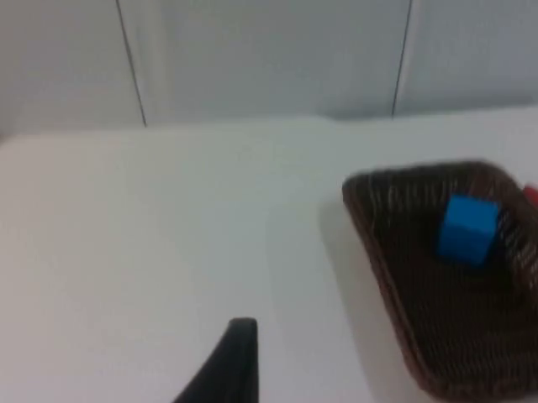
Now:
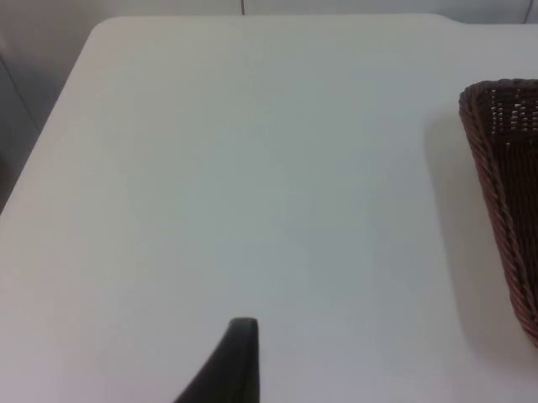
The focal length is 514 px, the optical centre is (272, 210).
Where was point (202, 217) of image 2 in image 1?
[119, 321]
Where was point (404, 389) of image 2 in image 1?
out of view
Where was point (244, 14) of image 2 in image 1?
[145, 125]
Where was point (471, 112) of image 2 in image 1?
[352, 200]
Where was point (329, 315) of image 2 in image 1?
hidden
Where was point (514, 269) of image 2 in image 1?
[403, 333]
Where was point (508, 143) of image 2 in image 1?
[388, 221]
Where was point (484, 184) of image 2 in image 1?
[370, 261]
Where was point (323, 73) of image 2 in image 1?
[224, 172]
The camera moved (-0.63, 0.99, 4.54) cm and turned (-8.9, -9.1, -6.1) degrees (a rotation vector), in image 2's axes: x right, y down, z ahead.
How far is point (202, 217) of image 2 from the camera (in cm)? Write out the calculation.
Same point in image 1: (119, 321)
Lens distortion: small
Corrected for the turn = (119, 321) rotated by (8.9, 9.1, 6.1) degrees = (200, 225)
Disparity in y = 225 - 217 = 8 px, too small to triangulate
Depth: about 50.5 cm
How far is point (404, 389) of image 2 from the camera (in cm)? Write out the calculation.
Same point in image 1: out of view, so can't triangulate
Depth: about 39.0 cm
